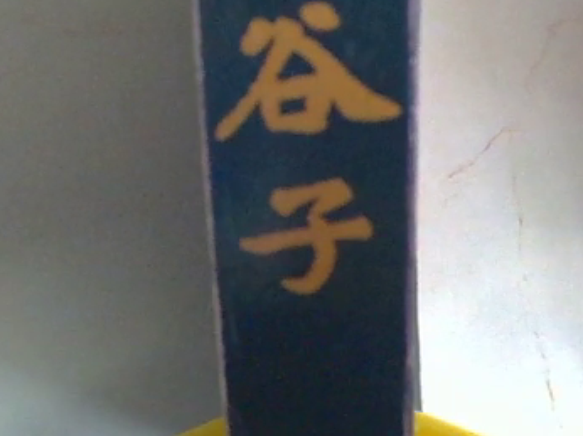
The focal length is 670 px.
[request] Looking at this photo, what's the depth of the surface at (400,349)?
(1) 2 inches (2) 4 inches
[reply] 1
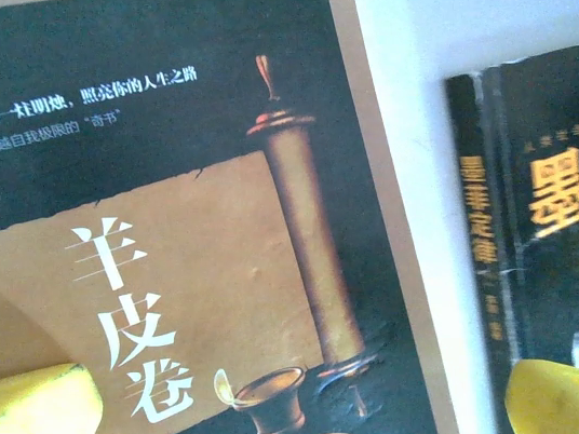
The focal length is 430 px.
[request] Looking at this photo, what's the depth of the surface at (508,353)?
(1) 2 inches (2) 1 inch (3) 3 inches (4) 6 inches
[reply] 4
